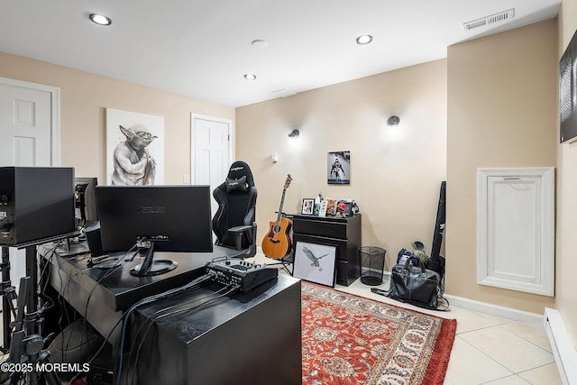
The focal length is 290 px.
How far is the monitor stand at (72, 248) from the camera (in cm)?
187.4
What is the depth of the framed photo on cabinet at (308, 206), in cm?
389.8
